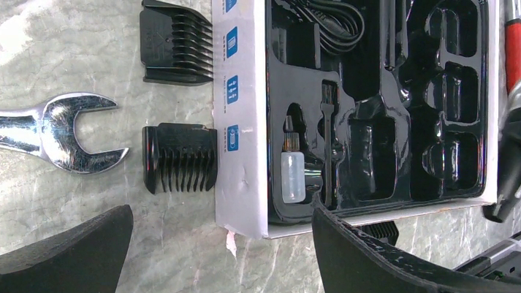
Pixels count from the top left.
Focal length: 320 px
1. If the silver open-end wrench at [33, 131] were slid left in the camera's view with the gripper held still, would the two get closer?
no
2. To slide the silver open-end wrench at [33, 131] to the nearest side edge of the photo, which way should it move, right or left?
left
